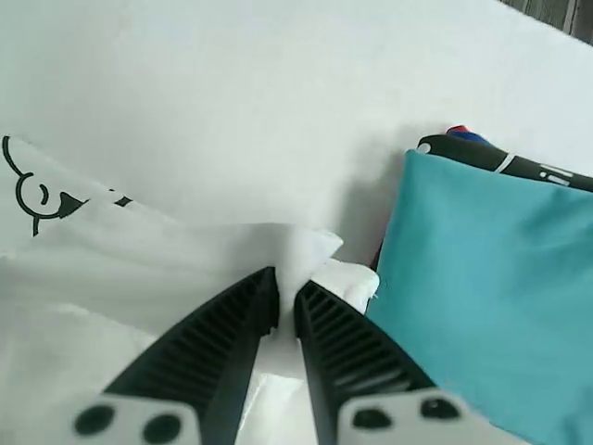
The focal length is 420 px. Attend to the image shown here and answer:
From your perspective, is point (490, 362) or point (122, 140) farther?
point (122, 140)

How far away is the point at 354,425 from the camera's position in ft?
0.236

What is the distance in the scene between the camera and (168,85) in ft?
0.891

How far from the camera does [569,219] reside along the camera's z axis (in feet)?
0.730

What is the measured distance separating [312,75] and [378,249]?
0.128 metres

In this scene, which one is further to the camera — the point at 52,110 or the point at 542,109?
the point at 542,109

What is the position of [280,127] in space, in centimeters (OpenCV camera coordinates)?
(-1.8, -6.4, 27.8)

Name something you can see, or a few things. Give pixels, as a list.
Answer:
- white shirt (186, 251)

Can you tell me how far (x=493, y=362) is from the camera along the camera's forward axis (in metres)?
0.208

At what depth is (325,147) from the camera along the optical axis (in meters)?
0.281

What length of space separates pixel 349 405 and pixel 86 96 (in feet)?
0.858

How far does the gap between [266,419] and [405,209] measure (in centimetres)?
14.6

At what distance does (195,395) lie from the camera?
0.082 m

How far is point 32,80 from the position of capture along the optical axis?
0.850 ft

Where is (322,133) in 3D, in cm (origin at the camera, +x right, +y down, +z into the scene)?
(1.1, -6.0, 28.2)

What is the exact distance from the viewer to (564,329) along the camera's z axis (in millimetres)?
213
